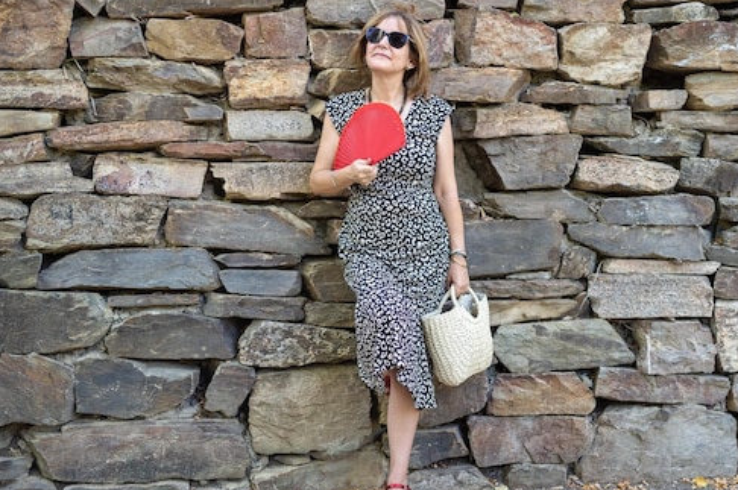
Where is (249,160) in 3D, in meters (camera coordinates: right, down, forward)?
(-0.47, -0.34, 3.55)

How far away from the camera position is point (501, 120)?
3.56 meters

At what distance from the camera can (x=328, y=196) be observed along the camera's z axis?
3585 mm

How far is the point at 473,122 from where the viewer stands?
356 centimetres

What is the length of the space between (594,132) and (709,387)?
1.17 m

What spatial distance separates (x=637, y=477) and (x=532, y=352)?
2.30ft

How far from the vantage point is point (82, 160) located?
140 inches

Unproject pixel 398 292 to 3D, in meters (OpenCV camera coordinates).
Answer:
(0.11, 0.17, 3.30)

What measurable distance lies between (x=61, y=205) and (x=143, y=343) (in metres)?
0.62

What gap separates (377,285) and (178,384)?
0.92m

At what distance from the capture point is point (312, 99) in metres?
3.60

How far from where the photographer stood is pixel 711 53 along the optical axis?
356cm

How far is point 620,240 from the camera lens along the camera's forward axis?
142 inches

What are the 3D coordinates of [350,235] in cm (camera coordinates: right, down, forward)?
(-7, -3, 339)

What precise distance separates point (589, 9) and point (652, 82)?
45 centimetres

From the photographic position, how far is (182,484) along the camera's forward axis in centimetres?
359

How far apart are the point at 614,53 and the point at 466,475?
1.82 metres

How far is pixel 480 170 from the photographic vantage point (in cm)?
368
